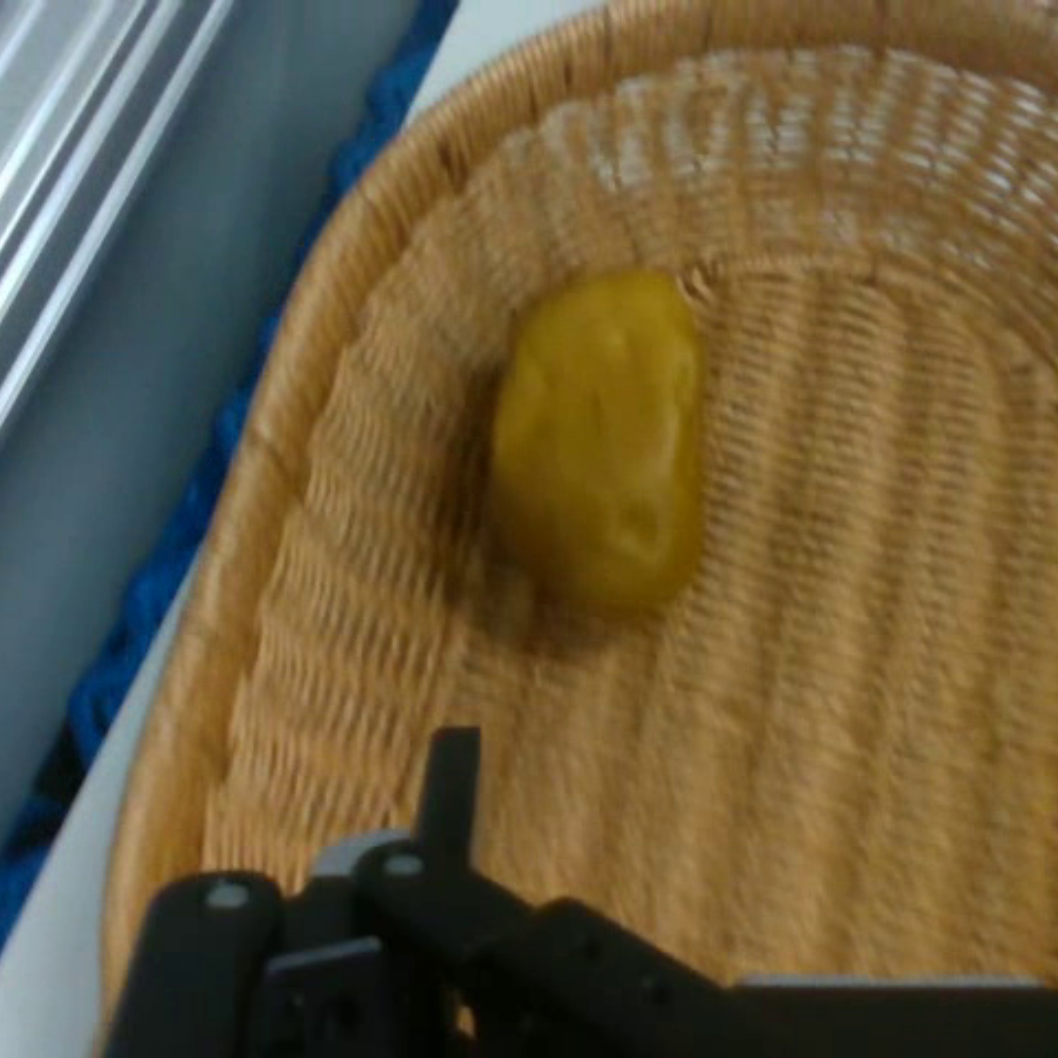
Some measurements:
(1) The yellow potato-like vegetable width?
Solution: Roughly 5.3 cm
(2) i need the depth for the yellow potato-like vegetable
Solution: Roughly 33.3 cm
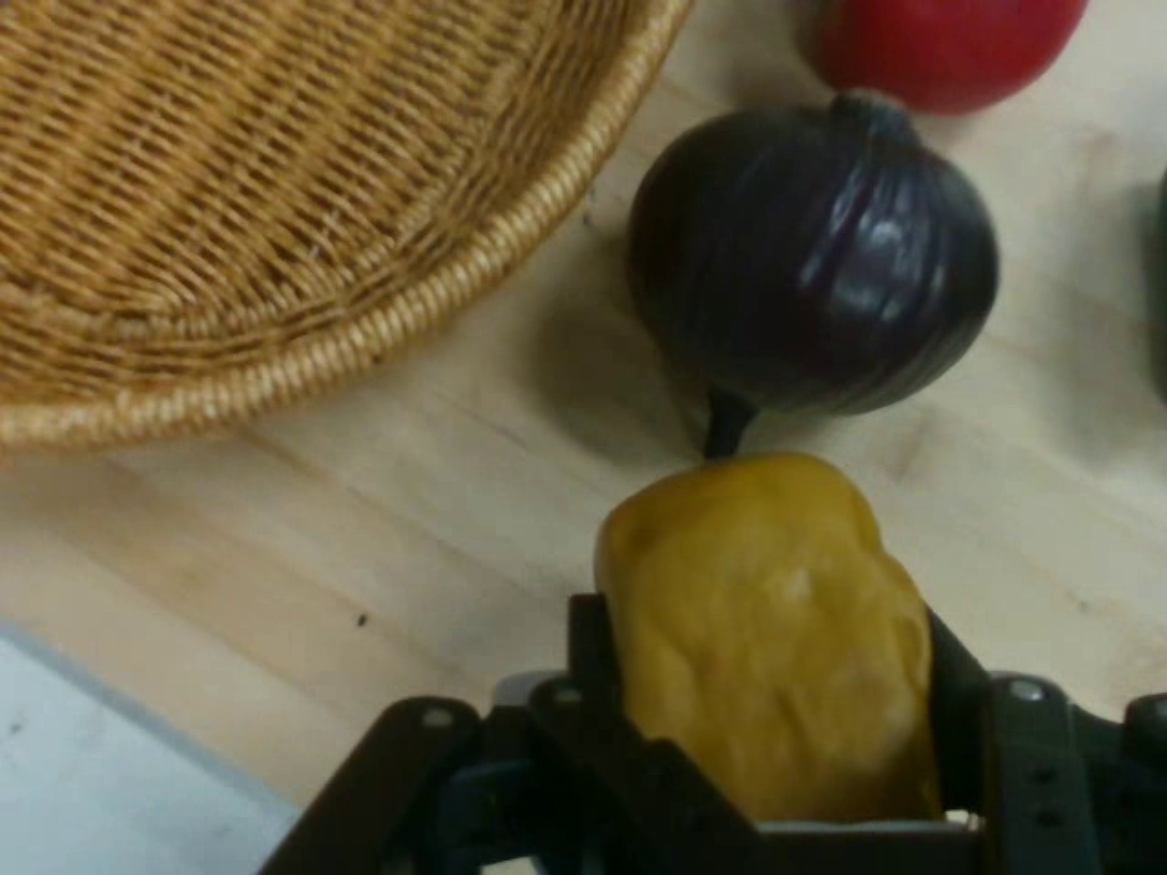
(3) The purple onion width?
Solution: Roughly 7.9 cm
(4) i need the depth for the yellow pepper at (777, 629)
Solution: Roughly 15.3 cm
